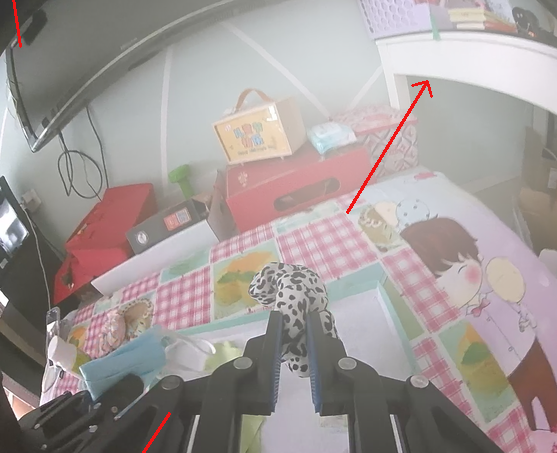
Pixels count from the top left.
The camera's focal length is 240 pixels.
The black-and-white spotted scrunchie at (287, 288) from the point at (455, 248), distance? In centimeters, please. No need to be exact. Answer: approx. 25 cm
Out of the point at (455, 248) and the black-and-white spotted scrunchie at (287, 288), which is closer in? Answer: the black-and-white spotted scrunchie at (287, 288)
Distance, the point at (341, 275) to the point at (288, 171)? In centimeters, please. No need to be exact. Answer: approx. 28 cm
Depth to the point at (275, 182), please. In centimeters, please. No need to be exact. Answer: approx. 49 cm
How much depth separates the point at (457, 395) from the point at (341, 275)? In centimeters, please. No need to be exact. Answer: approx. 16 cm
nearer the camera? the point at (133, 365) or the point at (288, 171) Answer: the point at (133, 365)
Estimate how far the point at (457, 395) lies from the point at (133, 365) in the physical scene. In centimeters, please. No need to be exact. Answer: approx. 28 cm
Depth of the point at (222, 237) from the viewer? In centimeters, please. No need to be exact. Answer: approx. 50 cm
